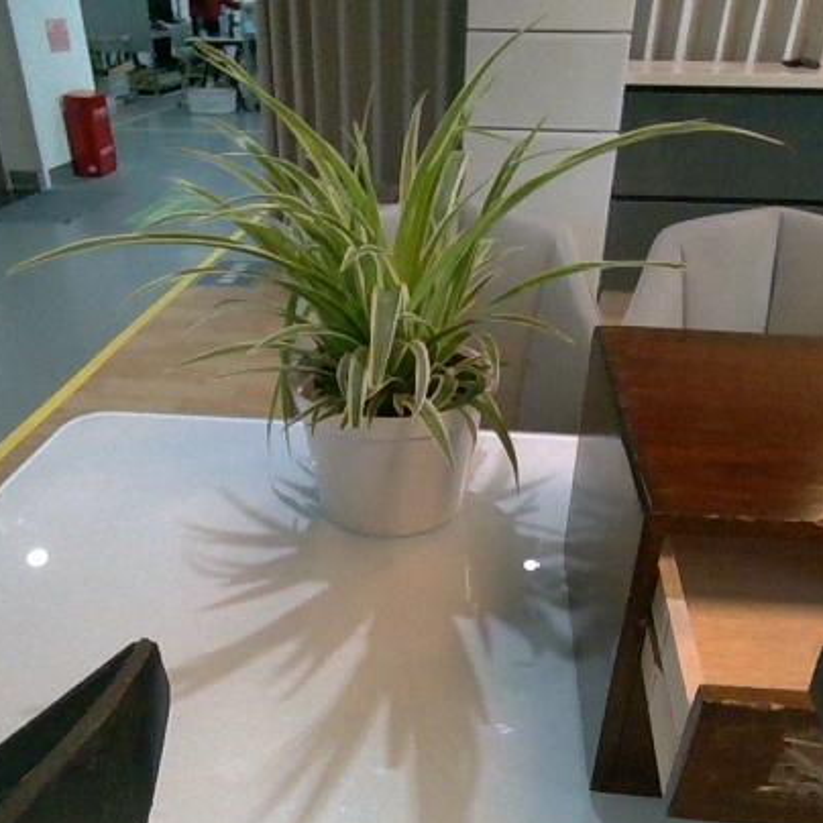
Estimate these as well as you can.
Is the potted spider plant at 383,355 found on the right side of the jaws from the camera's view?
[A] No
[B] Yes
A
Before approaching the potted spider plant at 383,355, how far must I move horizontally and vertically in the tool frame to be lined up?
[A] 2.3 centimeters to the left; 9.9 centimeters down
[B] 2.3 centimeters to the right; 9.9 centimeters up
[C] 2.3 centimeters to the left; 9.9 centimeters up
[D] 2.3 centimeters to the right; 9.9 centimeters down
A
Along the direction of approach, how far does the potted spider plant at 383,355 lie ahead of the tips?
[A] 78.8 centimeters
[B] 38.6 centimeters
B
